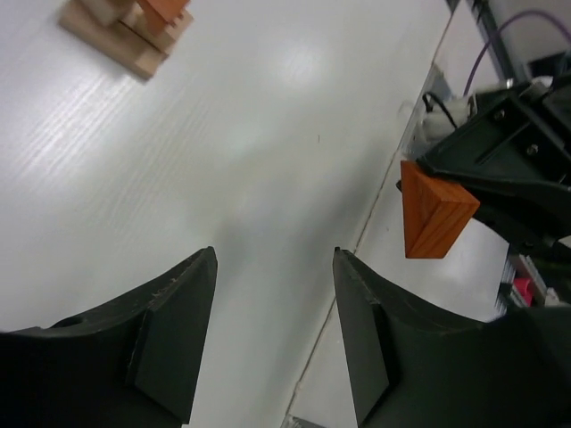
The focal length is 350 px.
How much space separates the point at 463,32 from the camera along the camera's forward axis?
2.276 ft

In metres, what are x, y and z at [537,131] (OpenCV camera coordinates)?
(0.153, -0.051, 0.214)

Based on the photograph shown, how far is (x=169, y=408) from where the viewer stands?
94 millimetres

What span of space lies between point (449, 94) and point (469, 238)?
11.45 inches

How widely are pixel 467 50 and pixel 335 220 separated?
0.52m

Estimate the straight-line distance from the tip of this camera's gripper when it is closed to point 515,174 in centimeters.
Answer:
16.4

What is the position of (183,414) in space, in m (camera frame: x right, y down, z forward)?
(-0.032, 0.061, 0.106)

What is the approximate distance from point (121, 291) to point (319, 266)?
23.7cm

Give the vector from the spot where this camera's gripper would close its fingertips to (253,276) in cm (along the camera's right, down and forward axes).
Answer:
(-3.2, 5.0, 23.6)

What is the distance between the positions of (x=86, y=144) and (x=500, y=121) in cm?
30.6

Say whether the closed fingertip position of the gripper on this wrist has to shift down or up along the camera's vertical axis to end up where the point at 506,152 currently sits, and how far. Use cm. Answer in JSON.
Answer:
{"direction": "up", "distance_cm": 5.7}

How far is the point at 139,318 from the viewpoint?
0.257ft

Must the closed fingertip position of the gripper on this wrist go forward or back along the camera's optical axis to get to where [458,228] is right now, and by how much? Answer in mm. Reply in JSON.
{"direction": "forward", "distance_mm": 43}

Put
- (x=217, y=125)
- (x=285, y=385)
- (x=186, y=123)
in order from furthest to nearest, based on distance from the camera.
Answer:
(x=285, y=385), (x=217, y=125), (x=186, y=123)

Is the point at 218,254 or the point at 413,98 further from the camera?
the point at 413,98

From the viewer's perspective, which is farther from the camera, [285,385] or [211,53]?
[285,385]

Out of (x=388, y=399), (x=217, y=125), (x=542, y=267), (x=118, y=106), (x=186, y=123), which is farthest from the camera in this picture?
(x=542, y=267)

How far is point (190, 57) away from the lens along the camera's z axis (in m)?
0.34

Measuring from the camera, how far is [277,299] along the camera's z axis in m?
0.41

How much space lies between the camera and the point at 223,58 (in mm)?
358

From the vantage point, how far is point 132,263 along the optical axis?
30.5 cm

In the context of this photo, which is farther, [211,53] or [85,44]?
[211,53]

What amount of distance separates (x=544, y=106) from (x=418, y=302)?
0.672 feet

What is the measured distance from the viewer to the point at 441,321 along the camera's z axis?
0.235 feet

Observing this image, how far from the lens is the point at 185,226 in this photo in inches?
13.20

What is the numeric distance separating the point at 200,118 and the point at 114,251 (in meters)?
0.15

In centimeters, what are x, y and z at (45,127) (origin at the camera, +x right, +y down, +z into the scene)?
(-18.5, -6.6, 26.4)
